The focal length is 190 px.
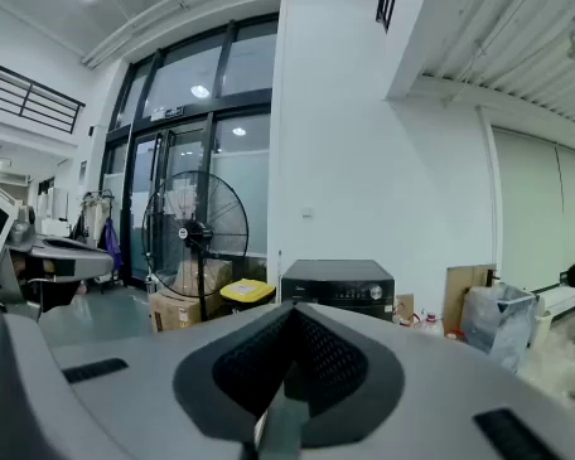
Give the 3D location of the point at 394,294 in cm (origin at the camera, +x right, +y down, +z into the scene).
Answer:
(54.9, 34.5, 89.8)

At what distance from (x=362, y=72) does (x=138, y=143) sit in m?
3.606

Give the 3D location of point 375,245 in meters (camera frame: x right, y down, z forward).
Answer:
(0.788, 0.146, 1.627)

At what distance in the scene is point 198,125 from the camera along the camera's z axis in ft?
7.680

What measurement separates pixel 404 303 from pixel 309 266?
1.025 metres

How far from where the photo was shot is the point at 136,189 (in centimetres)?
264.3

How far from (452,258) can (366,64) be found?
7.266 ft

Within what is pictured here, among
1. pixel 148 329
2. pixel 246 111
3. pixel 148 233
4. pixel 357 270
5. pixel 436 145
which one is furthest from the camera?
pixel 148 233

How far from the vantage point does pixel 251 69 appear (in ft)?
7.168

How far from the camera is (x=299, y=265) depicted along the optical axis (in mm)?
1327

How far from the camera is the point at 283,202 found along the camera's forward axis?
5.876ft

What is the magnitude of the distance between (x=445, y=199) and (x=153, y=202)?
143.23 inches

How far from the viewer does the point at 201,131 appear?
2361mm

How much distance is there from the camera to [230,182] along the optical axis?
2.281 meters

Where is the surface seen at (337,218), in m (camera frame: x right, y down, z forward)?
(0.451, -0.100, 1.689)

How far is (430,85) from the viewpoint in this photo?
4.405 feet

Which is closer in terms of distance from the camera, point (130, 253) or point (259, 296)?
point (259, 296)

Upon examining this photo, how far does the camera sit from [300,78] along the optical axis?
5.555ft

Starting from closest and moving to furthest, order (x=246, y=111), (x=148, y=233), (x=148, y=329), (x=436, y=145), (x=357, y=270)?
(x=357, y=270) < (x=436, y=145) < (x=148, y=329) < (x=246, y=111) < (x=148, y=233)

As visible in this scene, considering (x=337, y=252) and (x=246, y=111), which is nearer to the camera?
(x=337, y=252)

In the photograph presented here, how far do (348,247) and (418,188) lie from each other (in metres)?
0.858

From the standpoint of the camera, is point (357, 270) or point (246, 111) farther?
point (246, 111)

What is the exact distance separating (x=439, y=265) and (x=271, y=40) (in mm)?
3688
